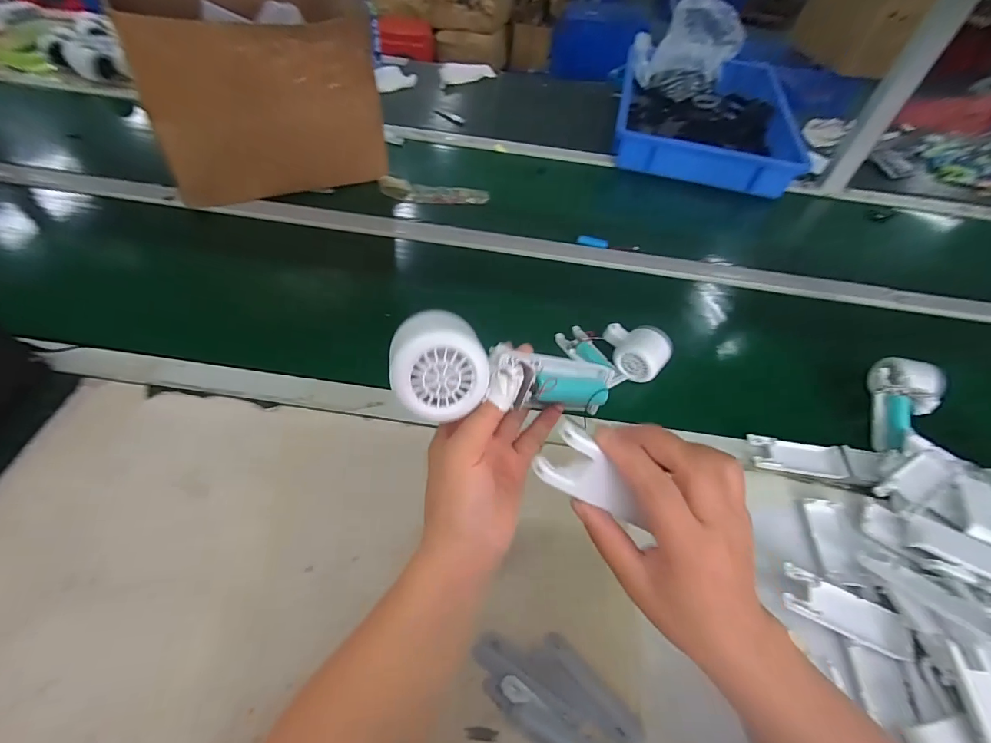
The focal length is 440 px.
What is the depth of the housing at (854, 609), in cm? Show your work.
Endpoints: (783, 593), (914, 654)
Physical span ~ 13.3 cm
Span in pixels = sqrt((914 - 783)**2 + (654 - 593)**2) = 145 px
Depth = focal length * physical span / span in pixels = 440 * 13.3 / 145 = 40.4 cm
